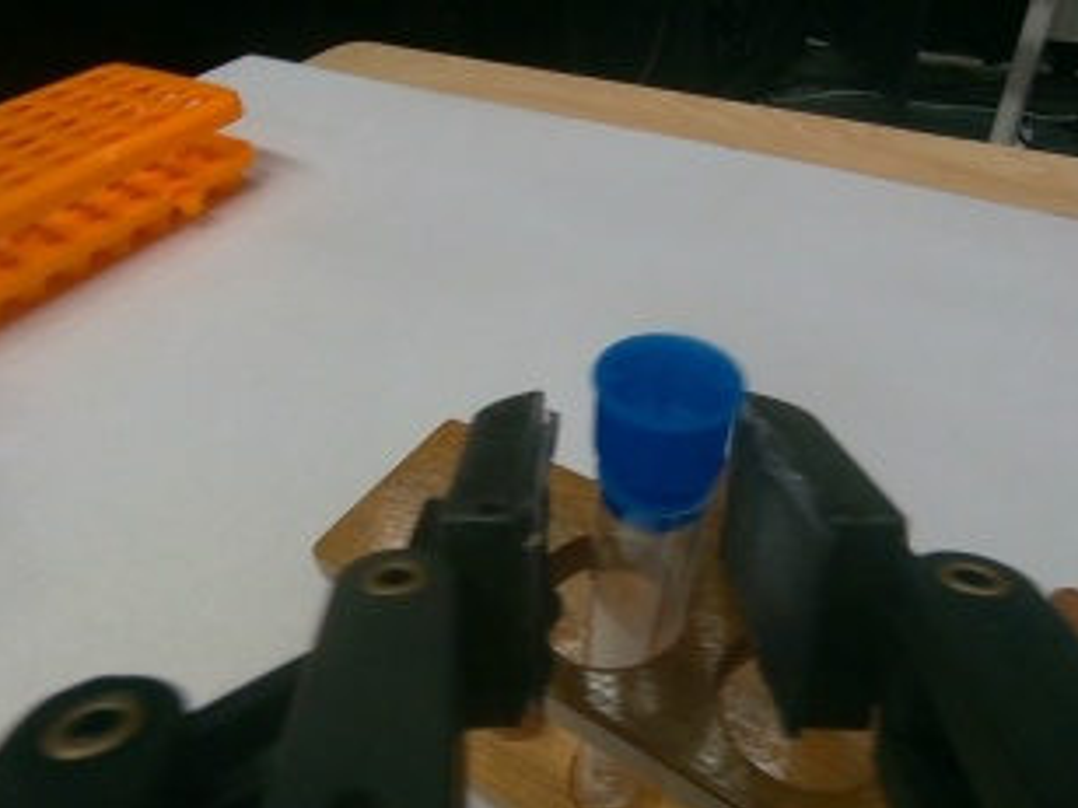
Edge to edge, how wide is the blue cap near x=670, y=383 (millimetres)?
About 12 millimetres, judging by the image.
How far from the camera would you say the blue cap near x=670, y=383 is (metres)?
Around 0.072 metres.
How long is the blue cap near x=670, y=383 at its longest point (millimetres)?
I'd put the blue cap near x=670, y=383 at 17 millimetres.
